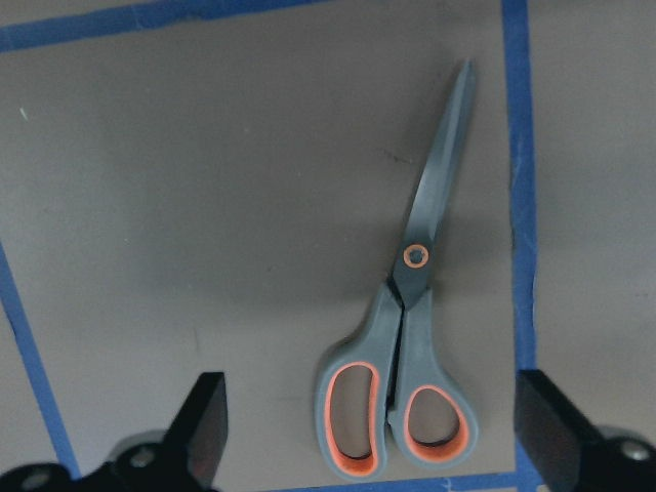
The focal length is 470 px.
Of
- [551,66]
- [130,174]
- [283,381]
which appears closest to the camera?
[551,66]

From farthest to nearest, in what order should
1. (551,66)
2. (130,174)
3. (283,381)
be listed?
(283,381), (130,174), (551,66)

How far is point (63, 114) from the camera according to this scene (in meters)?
0.201

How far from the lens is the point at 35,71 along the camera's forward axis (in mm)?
198

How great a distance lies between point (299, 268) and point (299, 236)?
0.015 m

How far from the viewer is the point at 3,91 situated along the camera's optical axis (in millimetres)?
200

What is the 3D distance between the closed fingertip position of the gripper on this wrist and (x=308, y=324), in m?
0.067

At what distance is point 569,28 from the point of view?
0.591ft

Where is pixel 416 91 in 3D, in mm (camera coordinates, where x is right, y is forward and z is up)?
(34, 191, 62)

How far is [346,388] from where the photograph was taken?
8.88 inches

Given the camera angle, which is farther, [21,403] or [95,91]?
[21,403]

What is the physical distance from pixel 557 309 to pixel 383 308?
7.7 centimetres

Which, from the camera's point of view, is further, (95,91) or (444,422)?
(444,422)

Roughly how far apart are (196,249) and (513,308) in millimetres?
145

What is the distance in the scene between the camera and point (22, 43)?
19.5 centimetres

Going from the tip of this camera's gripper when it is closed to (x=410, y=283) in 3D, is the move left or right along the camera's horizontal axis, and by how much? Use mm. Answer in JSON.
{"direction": "right", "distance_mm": 22}

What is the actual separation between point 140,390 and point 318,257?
4.34 inches

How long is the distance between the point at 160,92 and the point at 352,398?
16.1 centimetres

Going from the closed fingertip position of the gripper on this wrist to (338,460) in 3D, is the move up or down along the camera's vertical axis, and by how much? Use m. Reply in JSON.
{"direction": "down", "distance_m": 0.046}

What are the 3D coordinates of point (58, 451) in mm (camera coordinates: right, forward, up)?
(-140, 242, -106)

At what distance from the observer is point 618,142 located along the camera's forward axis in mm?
190

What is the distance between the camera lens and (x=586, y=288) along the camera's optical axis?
20.7 cm

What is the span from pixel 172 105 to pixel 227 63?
0.029 m

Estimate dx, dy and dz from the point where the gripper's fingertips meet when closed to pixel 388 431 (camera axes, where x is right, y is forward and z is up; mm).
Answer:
(15, 68, -31)

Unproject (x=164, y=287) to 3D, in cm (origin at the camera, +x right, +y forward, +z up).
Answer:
(-7.8, 22.0, -2.0)

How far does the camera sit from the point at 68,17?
19.1 cm

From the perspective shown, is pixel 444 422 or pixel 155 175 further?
pixel 444 422
